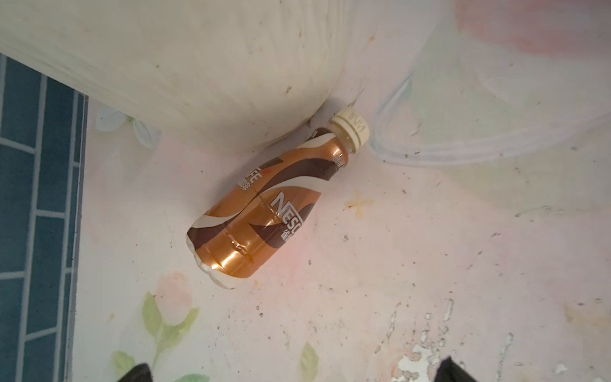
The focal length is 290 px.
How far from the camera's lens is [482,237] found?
0.782 feet

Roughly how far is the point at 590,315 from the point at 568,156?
114 mm

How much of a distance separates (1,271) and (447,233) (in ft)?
1.388

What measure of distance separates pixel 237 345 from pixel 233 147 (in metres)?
0.168

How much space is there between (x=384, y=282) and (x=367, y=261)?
2.1 cm

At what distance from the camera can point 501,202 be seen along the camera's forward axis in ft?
0.790

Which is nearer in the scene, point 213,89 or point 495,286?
point 213,89

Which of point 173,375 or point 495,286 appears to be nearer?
point 495,286

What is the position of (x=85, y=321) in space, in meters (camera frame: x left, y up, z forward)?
(0.227, -0.125, 0.278)

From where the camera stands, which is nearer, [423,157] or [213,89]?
[213,89]

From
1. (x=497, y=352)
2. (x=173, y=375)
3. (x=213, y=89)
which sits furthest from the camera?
(x=173, y=375)

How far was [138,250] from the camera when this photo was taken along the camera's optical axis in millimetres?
282

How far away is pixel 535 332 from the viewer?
222mm

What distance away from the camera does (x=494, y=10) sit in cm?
26.8

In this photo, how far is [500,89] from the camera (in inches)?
10.07

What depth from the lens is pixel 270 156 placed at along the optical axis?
277mm

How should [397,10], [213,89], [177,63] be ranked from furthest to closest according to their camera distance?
[397,10] > [213,89] > [177,63]

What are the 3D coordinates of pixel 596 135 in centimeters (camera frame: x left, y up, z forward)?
(-22.7, 4.0, 24.0)

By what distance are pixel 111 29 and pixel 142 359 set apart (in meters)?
0.275

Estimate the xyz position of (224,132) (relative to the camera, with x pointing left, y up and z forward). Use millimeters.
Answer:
(62, 41, 219)

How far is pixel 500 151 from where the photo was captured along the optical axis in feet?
0.811

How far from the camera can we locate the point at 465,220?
242 millimetres

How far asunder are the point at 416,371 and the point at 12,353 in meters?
0.391
